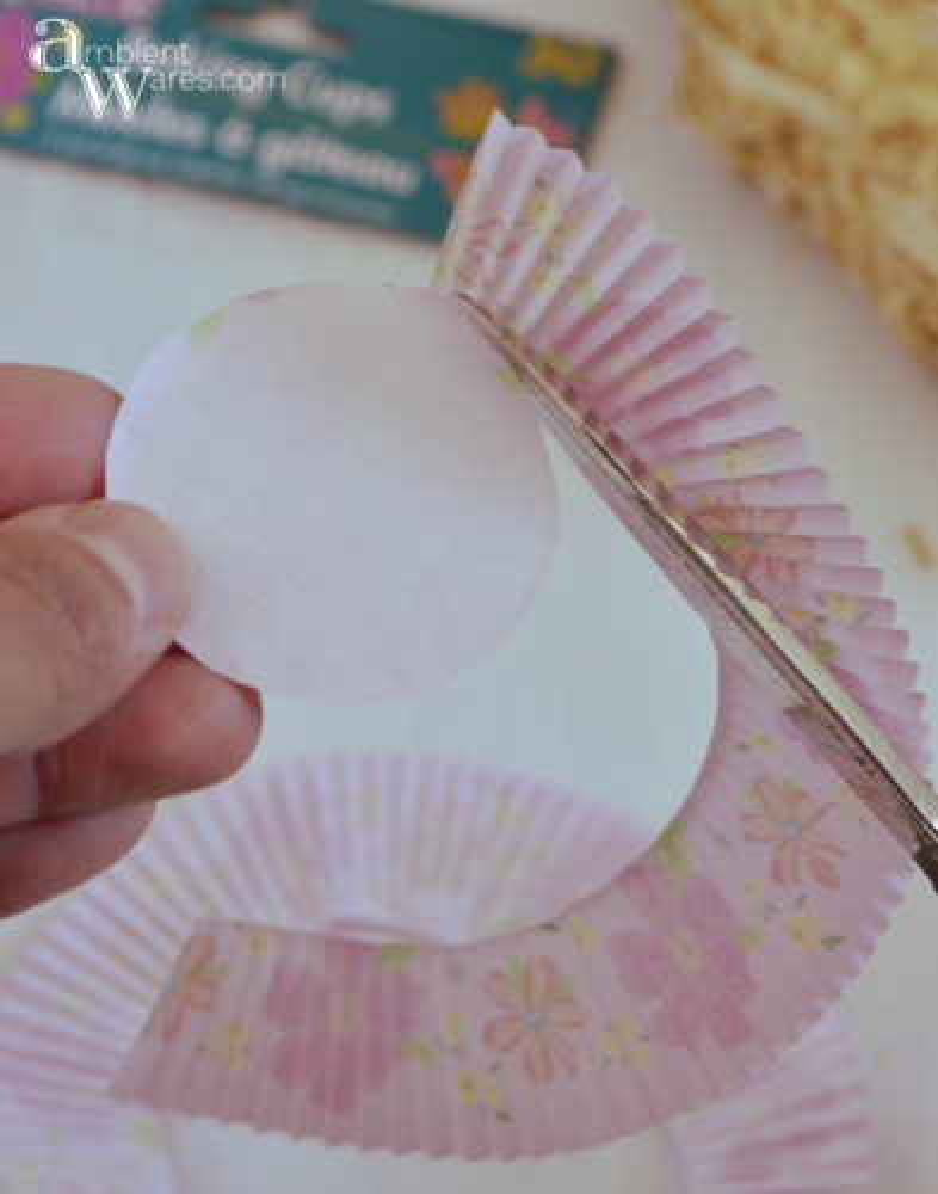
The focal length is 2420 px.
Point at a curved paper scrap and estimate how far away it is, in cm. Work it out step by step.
Pixel: (743, 820)
Opposite edges: (528, 1149), (700, 290)
Apparent size = sqrt((700 - 528)^2 + (1149 - 290)^2) = 876 px
Real size: about 9.7 cm
Distance from the camera = focal length * real size / apparent size = 2420 * 9.7 / 876 = 26.8 cm
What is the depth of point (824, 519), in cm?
24.6
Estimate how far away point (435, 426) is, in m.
0.254
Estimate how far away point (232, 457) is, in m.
0.255
